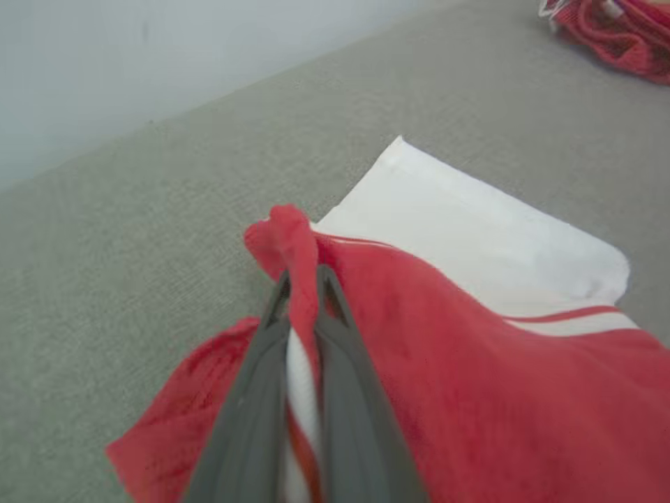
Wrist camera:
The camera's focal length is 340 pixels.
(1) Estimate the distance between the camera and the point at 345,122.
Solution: 24 cm
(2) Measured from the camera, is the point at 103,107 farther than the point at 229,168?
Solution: Yes
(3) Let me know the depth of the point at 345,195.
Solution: 19 cm
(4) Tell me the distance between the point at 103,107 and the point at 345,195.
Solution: 29 cm
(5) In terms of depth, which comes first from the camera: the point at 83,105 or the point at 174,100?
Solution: The point at 83,105
